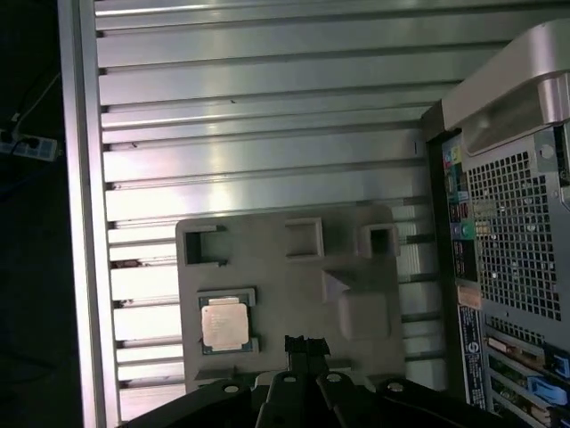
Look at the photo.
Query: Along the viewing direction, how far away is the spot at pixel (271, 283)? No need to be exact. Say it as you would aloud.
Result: fourteen inches
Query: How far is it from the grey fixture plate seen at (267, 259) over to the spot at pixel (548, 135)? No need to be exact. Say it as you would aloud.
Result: ten inches
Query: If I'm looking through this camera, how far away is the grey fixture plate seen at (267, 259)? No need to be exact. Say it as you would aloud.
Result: fourteen inches
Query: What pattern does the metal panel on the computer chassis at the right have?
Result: a grid of small holes
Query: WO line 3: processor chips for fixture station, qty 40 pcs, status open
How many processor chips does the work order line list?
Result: 40 pcs
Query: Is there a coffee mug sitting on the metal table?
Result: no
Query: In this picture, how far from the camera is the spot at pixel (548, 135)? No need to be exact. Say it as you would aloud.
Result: eight inches
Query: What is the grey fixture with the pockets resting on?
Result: the slotted metal table
